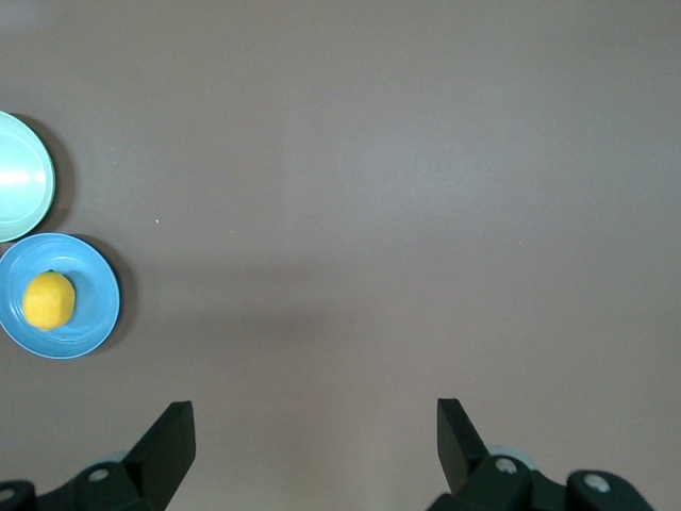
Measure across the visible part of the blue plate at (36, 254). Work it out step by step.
Real size ≈ 19.6 cm
Edge pixels: (60, 234), (60, 358)
Apparent size = 358 - 234 = 124 px
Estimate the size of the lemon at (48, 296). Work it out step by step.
Real size ≈ 8.6 cm
Edge pixels: (45, 330), (51, 272)
Apparent size = √((51 - 45)² + (330 - 272)²) = 58 px
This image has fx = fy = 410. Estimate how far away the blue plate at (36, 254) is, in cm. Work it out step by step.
Distance from the camera = focal length × real size / apparent size = 410 × 19.6 / 124 = 64.8 cm
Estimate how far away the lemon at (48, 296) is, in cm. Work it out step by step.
Distance from the camera = focal length × real size / apparent size = 410 × 8.6 / 58 = 60.8 cm
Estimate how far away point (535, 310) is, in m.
0.633
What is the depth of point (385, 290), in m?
0.636
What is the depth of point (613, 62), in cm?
58.4
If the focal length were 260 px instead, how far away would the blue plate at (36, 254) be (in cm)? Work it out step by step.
Distance from the camera = focal length × real size / apparent size = 260 × 19.6 / 124 = 41.1 cm
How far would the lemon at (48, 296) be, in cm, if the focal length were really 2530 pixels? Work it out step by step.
Distance from the camera = focal length × real size / apparent size = 2530 × 8.6 / 58 = 375.1 cm
